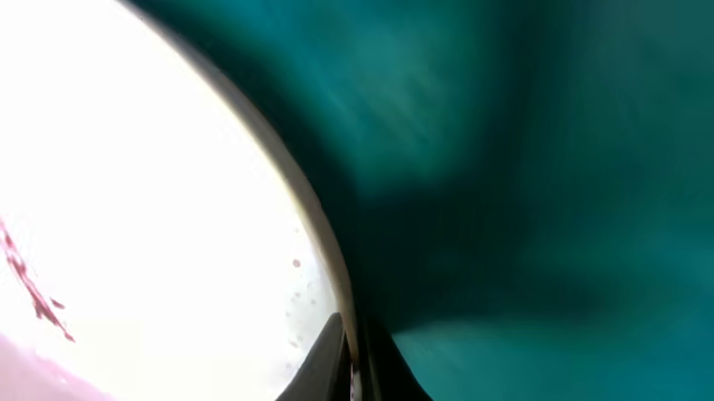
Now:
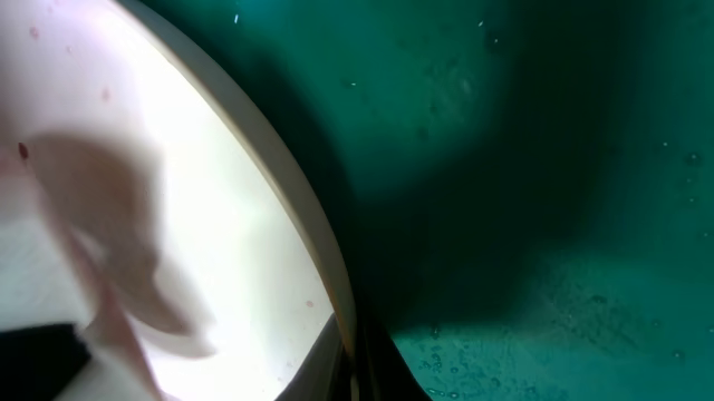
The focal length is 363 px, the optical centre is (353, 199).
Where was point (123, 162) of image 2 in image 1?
out of view
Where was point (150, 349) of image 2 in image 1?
out of view
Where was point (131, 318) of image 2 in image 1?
out of view
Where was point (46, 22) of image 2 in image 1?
out of view
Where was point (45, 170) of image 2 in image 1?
out of view
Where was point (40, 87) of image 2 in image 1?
out of view
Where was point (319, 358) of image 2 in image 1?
on the gripper
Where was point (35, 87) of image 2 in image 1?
out of view
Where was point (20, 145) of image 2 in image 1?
out of view
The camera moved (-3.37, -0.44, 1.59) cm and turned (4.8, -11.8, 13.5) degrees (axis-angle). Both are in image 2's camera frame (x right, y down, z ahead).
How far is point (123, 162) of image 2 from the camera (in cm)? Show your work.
Same point in image 1: out of view, so can't triangulate
Depth by eye ~ 10.8 cm
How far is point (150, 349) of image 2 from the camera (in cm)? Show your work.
Same point in image 1: out of view, so can't triangulate
Depth by eye ~ 14.6 cm
